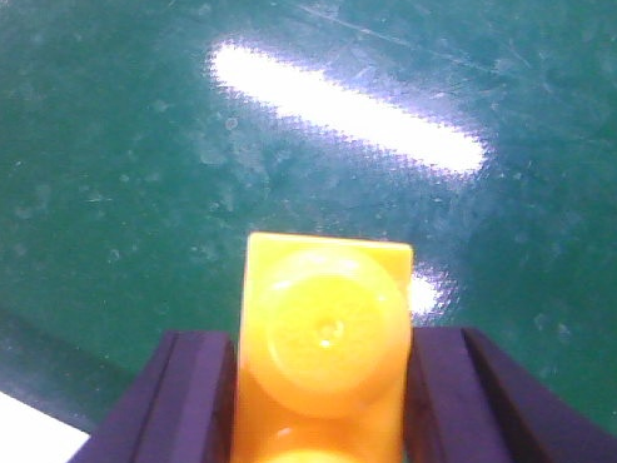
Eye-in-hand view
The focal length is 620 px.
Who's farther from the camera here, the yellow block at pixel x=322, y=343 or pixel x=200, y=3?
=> pixel x=200, y=3
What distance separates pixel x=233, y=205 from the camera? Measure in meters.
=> Roughly 0.34 meters from the viewpoint.
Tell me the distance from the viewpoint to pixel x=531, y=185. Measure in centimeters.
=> Roughly 36 centimeters from the viewpoint.
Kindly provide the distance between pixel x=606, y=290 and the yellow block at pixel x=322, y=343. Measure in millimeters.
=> Estimated: 288 millimeters.
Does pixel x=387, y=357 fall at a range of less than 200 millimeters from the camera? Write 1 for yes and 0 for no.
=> 1
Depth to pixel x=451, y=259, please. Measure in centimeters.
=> Pixel x=451, y=259 sits about 34 centimeters away.
